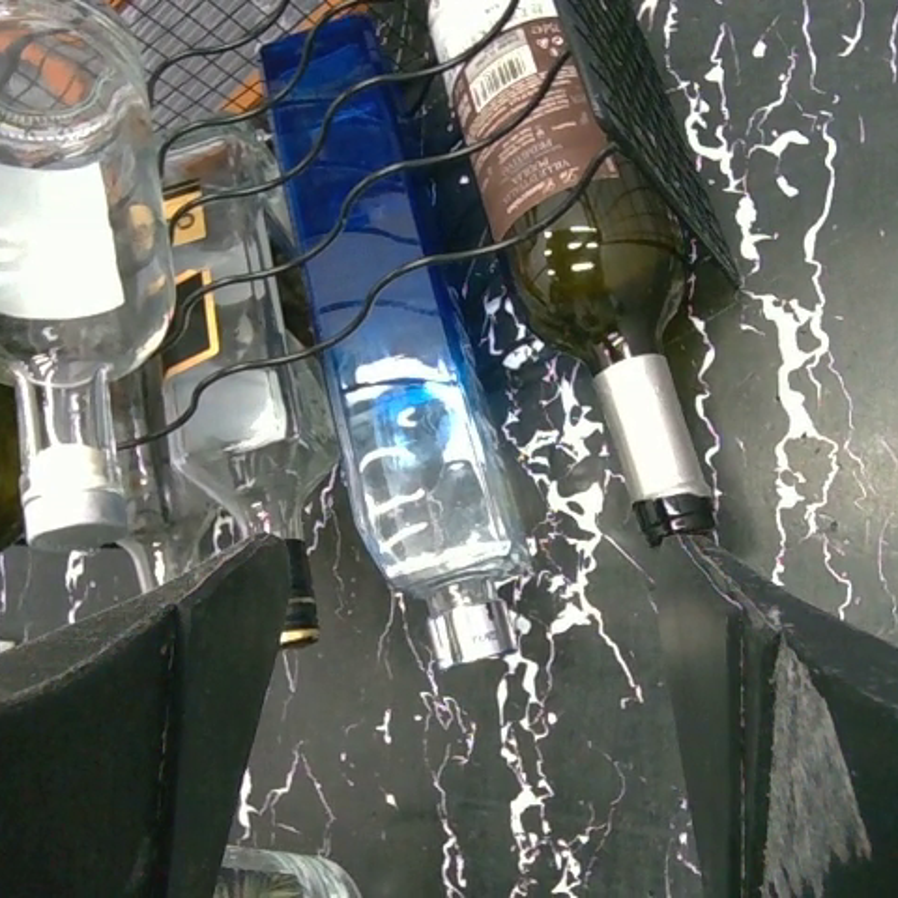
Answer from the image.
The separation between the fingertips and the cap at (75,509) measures 19.9 cm.
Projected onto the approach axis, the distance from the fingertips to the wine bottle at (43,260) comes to 16.8 cm.
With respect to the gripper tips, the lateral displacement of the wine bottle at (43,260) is 16.5 cm to the left.
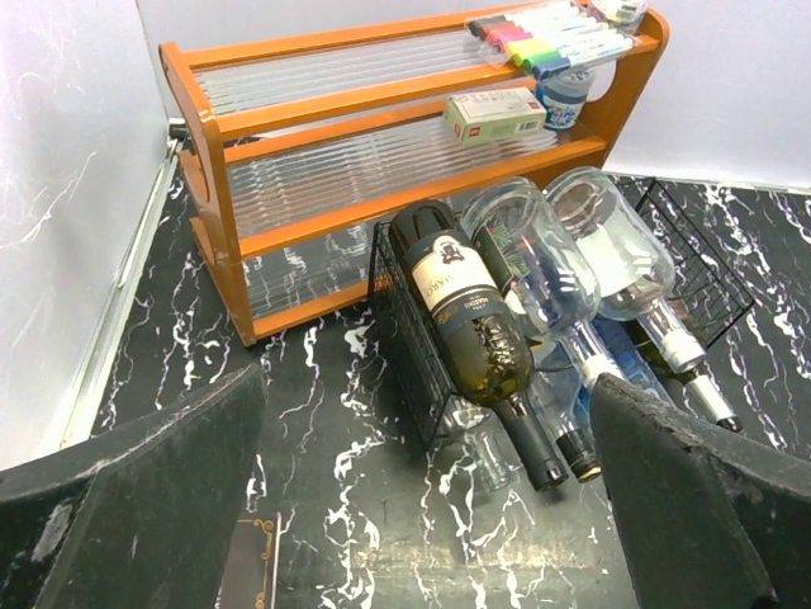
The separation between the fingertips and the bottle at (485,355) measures 31.4 cm.
